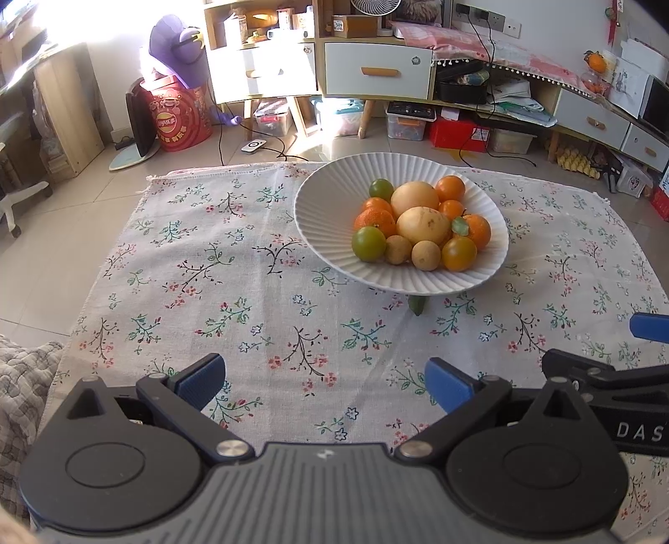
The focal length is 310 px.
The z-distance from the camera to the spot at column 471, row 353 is 23.2 centimeters.
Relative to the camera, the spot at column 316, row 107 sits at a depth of 111.5 centimeters.
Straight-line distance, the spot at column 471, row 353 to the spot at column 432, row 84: 103.0 centimeters.
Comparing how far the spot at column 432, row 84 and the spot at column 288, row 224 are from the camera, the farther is the spot at column 432, row 84.
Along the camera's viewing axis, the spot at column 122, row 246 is 32.4 centimeters out.
